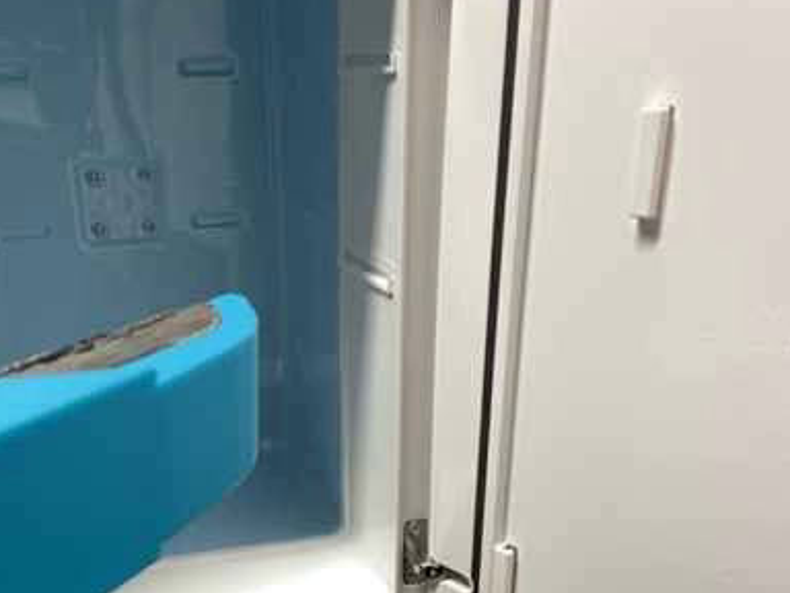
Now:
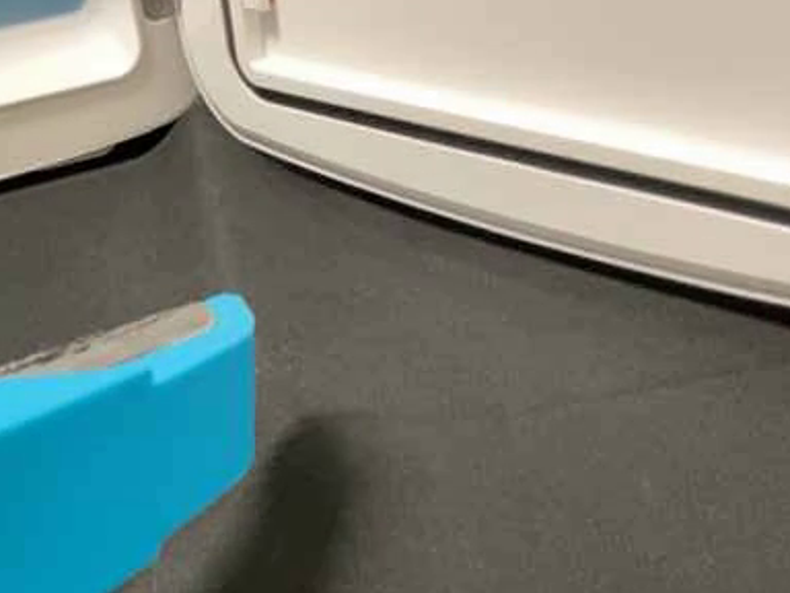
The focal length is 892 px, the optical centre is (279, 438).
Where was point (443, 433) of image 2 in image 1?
out of view
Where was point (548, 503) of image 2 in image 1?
out of view
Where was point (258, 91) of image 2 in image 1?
out of view
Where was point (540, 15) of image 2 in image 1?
out of view
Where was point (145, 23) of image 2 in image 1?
[400, 585]
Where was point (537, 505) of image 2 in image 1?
out of view
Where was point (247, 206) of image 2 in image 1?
out of view
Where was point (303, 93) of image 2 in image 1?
out of view
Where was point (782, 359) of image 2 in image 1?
out of view
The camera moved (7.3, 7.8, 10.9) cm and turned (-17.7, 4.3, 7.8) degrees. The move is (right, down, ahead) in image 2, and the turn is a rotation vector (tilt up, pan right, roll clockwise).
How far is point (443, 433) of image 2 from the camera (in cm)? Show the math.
Same point in image 1: out of view, so can't triangulate
Estimated depth: about 20.9 cm
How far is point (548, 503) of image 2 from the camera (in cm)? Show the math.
Same point in image 1: out of view, so can't triangulate
Estimated depth: about 19.0 cm
